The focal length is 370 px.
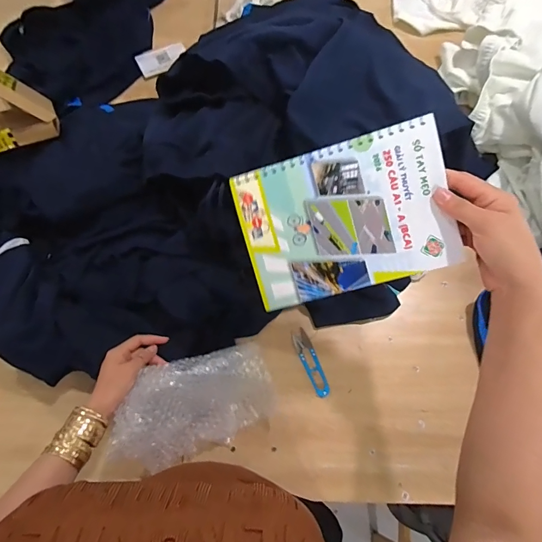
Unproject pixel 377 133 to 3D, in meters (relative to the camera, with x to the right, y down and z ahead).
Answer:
(0.102, -0.132, 0.356)

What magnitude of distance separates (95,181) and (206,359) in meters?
0.343

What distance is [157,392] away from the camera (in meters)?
0.501

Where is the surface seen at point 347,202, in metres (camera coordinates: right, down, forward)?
(0.076, -0.069, 0.372)

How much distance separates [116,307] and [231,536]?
411 mm

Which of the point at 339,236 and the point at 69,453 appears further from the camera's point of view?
the point at 69,453

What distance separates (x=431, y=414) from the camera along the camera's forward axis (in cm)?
60.4

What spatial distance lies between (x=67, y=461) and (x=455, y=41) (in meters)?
1.076

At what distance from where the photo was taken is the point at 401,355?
641mm

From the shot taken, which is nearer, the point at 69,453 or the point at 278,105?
the point at 69,453

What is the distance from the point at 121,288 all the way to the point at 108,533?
0.386 m

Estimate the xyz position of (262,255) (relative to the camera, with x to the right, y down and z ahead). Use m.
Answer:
(-0.009, -0.016, 0.390)

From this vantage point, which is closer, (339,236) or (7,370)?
(339,236)

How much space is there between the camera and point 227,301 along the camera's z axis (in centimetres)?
61.6

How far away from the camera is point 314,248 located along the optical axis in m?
0.385

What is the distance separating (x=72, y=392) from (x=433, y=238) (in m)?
0.630

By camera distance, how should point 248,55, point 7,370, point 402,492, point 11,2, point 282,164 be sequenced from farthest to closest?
point 11,2, point 7,370, point 402,492, point 248,55, point 282,164

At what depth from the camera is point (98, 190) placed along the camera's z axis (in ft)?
1.978

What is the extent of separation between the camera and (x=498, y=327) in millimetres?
344

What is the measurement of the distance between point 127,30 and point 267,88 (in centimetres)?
56.0

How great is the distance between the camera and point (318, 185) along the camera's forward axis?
372 millimetres

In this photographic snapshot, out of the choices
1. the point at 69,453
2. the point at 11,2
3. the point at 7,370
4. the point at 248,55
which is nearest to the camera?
the point at 69,453

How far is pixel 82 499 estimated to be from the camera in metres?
0.259
